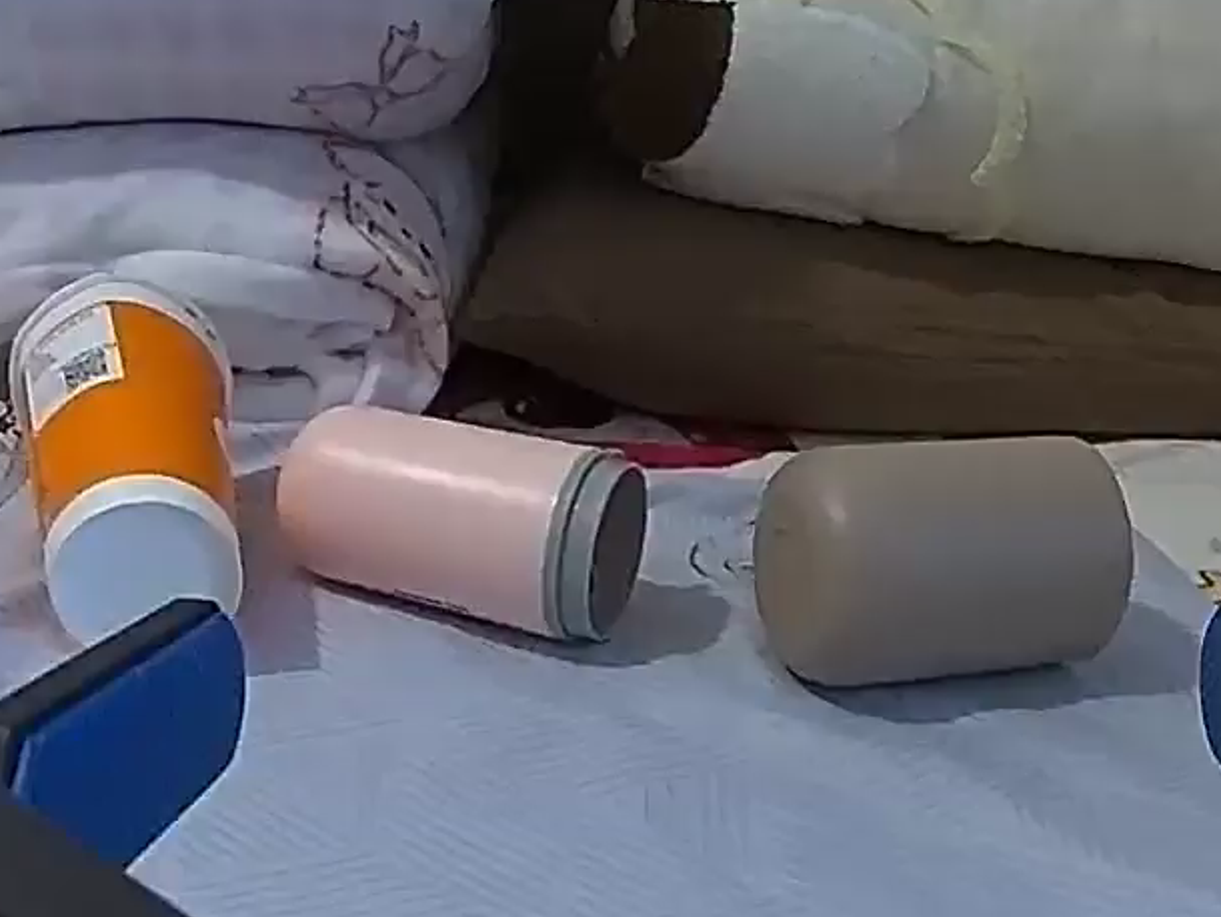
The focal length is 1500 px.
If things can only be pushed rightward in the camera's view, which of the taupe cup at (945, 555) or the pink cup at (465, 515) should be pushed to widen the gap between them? the taupe cup
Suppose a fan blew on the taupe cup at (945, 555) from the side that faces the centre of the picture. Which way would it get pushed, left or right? right
